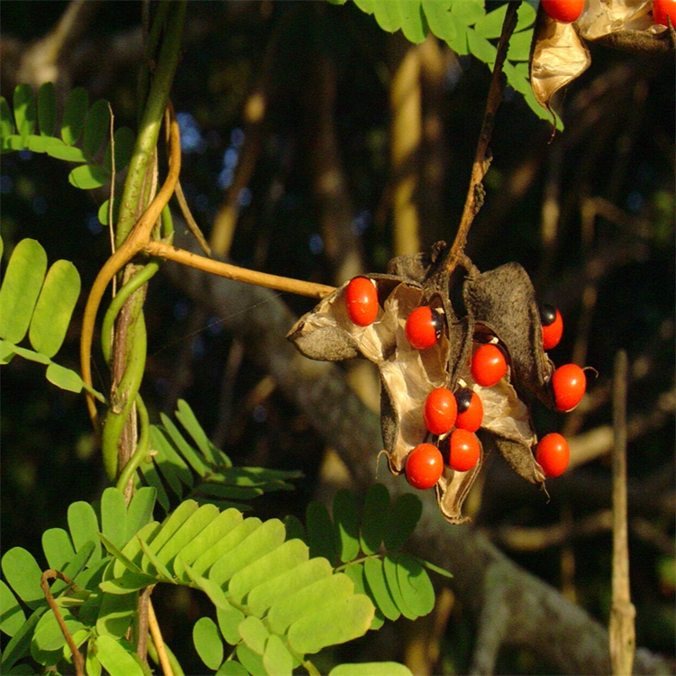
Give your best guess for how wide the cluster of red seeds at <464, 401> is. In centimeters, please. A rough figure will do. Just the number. 4
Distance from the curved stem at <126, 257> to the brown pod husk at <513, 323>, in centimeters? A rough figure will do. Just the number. 6
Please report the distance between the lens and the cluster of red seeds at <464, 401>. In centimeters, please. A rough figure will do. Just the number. 16
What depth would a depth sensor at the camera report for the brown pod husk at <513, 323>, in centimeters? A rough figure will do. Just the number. 16
